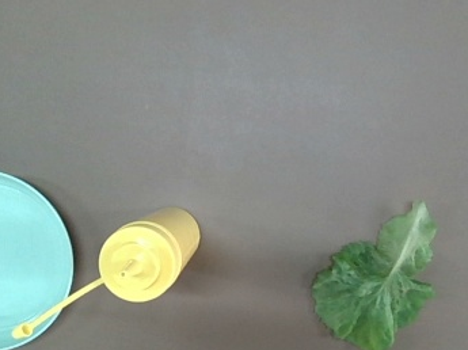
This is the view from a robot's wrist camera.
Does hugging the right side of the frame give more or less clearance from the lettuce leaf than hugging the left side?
Less.
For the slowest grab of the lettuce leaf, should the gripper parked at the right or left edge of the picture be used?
Left.
